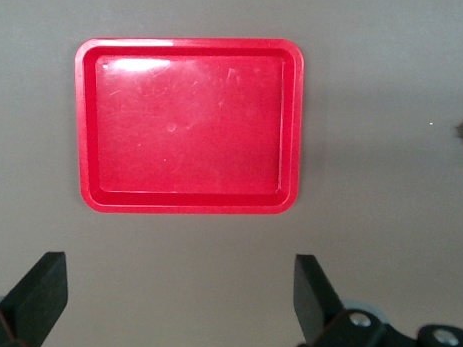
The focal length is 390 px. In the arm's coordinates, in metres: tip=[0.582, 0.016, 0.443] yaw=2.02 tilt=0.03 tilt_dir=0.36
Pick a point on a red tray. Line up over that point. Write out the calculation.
Red tray: pixel (187, 46)
Going straight down, the gripper lands at: (199, 137)
Offset right in the image: about -0.015 m
Offset up in the image: about 0.138 m
Image right, in the arm's axes = (cos(yaw), sin(yaw)) = (cos(2.02), sin(2.02)) = (-0.434, 0.901)
Image up, in the arm's axes = (-sin(yaw), cos(yaw)) = (-0.901, -0.434)
Move = offset right * image right + offset up * image up = -0.015 * (-0.434, 0.901) + 0.138 * (-0.901, -0.434) = (-0.118, -0.073) m
Goal = tip + move = (0.582, 0.016) + (-0.118, -0.073) = (0.464, -0.057) m
Distance to move = sqrt((-0.118)^2 + (-0.073)^2) = 0.139 m
Lined up before the move (within 0.02 m)? 0.139 >= 0.02, so no
